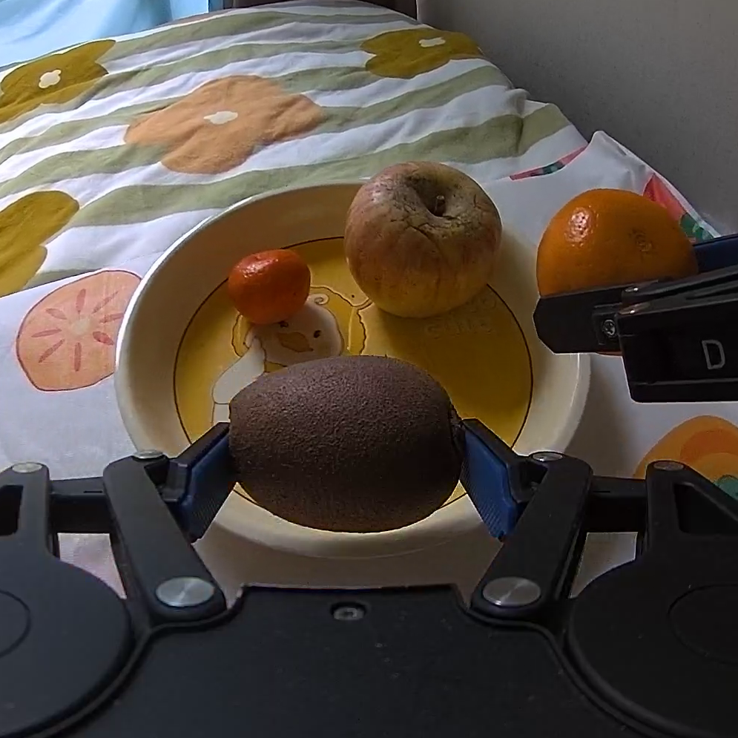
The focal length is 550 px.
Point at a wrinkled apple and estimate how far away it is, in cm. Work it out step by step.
Position in the image: (422, 237)
Edges: (343, 239), (501, 239)
Apparent size = 501 − 343 = 158 px
Physical size ≈ 6.7 cm
Depth = focal length × physical size ÷ apparent size = 550 × 6.7 ÷ 158 = 23.3 cm
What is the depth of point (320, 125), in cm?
75.2
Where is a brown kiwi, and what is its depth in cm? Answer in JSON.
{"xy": [348, 443], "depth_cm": 12.3}
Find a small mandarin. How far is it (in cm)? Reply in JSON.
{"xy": [269, 285], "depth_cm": 24.2}
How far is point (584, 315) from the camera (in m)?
0.14
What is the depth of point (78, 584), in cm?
5.8
